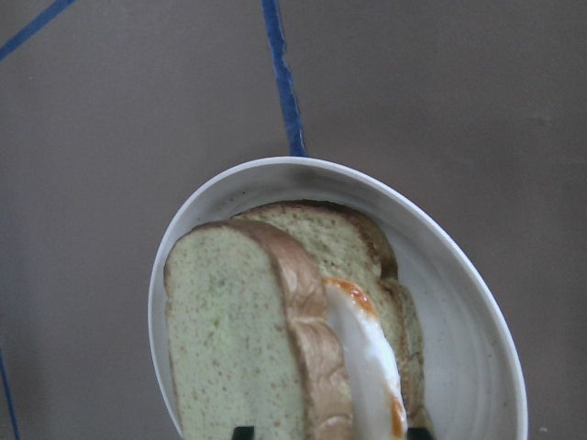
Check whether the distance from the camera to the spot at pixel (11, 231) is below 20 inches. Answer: Yes
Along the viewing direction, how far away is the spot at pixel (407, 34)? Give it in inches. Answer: From the viewpoint of this photo, the spot at pixel (407, 34) is 7.2 inches away.
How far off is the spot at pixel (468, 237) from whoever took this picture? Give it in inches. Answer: The spot at pixel (468, 237) appears at a camera distance of 7.1 inches.
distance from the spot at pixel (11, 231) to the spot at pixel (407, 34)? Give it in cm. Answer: The spot at pixel (407, 34) lies at a distance from the spot at pixel (11, 231) of about 38.2 centimetres.
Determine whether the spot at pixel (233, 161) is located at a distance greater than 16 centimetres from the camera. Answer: Yes
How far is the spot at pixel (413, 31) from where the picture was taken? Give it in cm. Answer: Looking through the camera, the spot at pixel (413, 31) is about 18.1 centimetres away.
